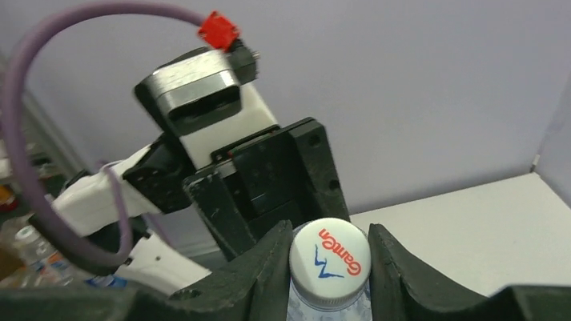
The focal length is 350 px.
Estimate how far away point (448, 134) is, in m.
0.80
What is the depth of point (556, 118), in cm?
83.6
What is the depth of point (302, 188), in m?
0.24
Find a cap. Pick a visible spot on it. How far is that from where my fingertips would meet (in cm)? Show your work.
Where the fingertips would meet: at (329, 229), depth ≈ 14.9 cm
Cap: at (331, 247), depth ≈ 12.7 cm
Ahead = object depth - fingertip depth = 12.7 - 14.9 = -2.2 cm
Right of the fingertips ≈ 0.1 cm
Down from the fingertips ≈ 0.4 cm
Total distance = sqrt(ahead^2 + right^2 + down^2) = sqrt((-2.2)^2 + 0.1^2 + 0.4^2) = 2.2 cm
